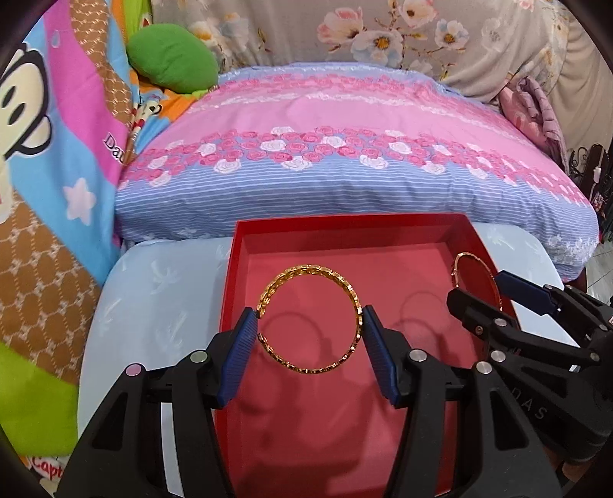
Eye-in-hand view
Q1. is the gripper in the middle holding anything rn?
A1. Yes, it's holding a gold bangle between its two blue-tipped fingers.

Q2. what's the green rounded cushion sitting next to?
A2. the pink and blue bedding

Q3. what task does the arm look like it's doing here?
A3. handling gold bangles at a red box

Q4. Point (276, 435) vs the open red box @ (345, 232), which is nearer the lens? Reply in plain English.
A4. Of point (276, 435) and the open red box @ (345, 232), the camera is closer to point (276, 435).

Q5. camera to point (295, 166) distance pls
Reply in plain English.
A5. Point (295, 166) has a depth from the camera of 281 millimeters.

